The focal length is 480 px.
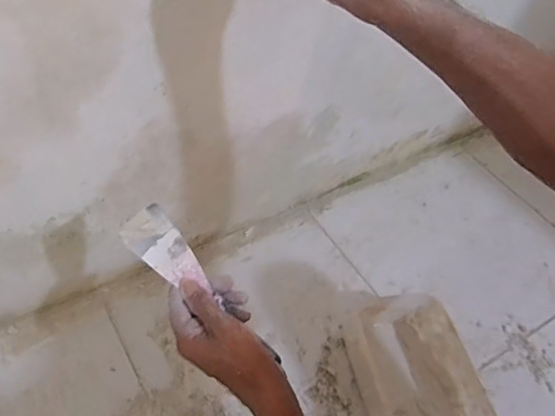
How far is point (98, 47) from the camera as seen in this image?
1.344 feet

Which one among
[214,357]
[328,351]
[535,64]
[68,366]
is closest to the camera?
[535,64]

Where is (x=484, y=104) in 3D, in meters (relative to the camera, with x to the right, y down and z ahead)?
(0.139, -0.072, 0.356)

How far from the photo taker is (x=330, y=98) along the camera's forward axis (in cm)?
68.9

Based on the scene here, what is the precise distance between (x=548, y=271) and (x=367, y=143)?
376 mm

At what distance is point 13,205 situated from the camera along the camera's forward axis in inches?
19.17

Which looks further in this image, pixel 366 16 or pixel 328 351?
pixel 328 351

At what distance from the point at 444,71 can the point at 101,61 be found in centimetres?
29.0

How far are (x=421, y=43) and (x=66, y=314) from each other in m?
0.60

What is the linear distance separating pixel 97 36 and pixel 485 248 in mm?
763

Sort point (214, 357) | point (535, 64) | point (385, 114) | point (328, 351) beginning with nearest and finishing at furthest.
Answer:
point (535, 64) < point (214, 357) < point (328, 351) < point (385, 114)

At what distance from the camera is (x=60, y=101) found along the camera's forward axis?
1.405 ft

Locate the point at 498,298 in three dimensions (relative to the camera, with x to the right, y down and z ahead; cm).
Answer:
(35.5, 14.8, 86.6)

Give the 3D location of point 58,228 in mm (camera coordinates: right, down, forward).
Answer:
(-271, 26, 557)

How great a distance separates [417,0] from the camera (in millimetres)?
328

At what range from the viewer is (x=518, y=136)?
0.36 meters

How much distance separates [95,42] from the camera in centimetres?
40.5

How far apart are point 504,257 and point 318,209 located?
1.076ft

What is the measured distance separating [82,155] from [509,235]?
76.6 centimetres

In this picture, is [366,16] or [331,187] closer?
[366,16]

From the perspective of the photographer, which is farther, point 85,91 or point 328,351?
point 328,351

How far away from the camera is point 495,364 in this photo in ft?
2.60

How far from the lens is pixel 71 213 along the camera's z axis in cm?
55.1
